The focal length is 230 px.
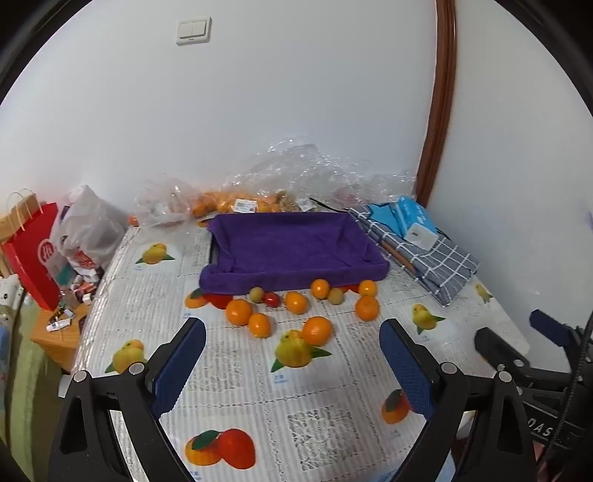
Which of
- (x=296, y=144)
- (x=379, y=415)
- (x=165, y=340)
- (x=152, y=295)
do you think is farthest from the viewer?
(x=296, y=144)

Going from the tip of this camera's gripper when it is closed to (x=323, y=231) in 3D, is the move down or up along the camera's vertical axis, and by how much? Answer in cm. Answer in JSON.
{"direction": "up", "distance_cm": 9.4}

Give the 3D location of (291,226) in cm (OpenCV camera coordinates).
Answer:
(-0.3, -7.2, 53.3)

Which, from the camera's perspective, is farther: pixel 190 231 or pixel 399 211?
pixel 399 211

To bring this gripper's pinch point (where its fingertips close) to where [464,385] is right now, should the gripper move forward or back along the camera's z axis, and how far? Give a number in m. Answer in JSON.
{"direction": "back", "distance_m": 0.077}

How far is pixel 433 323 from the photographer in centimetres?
34.4

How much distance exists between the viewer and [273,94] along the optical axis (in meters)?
0.494

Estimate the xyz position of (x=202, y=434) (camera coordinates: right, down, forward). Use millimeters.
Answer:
(-104, 203, 187)

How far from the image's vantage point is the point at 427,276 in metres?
0.405

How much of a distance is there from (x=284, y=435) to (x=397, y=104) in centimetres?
86.4

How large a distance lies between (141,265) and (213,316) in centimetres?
21.0

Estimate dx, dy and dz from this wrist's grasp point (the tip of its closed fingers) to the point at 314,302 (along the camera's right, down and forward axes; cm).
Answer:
(3.6, 4.0, 24.3)

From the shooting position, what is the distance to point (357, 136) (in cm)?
61.5

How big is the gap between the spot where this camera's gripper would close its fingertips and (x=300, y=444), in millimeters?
189

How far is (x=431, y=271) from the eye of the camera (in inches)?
15.66

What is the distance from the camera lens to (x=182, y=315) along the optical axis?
320 millimetres

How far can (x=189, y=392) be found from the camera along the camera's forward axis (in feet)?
0.743

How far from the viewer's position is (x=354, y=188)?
654 mm

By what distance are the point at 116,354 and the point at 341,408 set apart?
1.057ft

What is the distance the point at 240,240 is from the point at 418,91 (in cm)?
75.8

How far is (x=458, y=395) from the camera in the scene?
5.0cm

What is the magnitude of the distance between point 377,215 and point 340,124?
297mm

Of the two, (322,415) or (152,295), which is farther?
(152,295)

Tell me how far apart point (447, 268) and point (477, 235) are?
260 mm

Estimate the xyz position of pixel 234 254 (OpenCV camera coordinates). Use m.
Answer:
(-0.116, -0.005, 0.439)

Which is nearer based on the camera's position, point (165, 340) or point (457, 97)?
point (165, 340)

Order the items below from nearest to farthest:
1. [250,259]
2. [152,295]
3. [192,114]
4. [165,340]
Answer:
1. [165,340]
2. [152,295]
3. [250,259]
4. [192,114]
